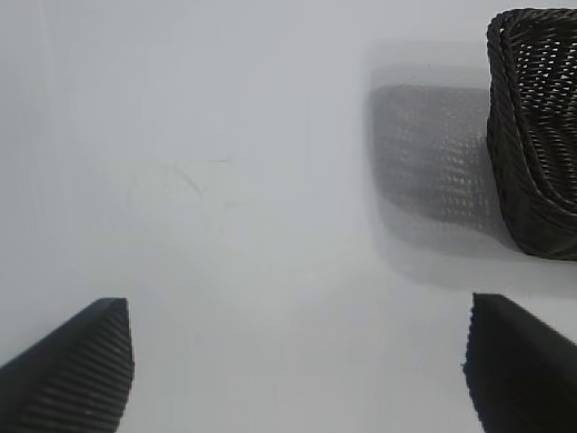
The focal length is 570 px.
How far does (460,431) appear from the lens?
33.9 centimetres

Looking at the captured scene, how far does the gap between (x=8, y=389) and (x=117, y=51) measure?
0.496 meters

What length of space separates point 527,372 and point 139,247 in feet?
1.112

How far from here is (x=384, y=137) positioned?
48.4 centimetres

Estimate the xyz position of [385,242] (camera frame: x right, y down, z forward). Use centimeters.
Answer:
(7.1, 1.9, 41.8)

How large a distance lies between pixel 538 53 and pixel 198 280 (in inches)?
12.54

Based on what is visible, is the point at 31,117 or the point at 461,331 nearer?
the point at 461,331

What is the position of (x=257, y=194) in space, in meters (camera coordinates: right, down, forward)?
(-0.024, -0.017, 0.439)

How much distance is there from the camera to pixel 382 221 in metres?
0.430

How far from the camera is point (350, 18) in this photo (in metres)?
0.582

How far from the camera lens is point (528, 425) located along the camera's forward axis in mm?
98

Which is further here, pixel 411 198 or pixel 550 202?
pixel 411 198

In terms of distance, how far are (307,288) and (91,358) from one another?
29.5cm

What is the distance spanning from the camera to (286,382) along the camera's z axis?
0.352 metres

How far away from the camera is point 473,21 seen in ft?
1.936

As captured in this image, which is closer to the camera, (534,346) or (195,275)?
(534,346)

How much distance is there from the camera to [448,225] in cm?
43.0

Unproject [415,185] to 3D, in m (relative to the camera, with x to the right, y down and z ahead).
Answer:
(0.101, -0.024, 0.453)

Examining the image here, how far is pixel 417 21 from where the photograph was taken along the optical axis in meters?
0.585

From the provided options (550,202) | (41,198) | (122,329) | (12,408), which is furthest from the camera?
(41,198)

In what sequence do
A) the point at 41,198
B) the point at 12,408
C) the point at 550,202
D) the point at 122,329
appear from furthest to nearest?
the point at 41,198 > the point at 550,202 > the point at 122,329 > the point at 12,408

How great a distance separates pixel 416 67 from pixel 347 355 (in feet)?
0.994

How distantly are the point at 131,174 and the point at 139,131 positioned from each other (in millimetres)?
47
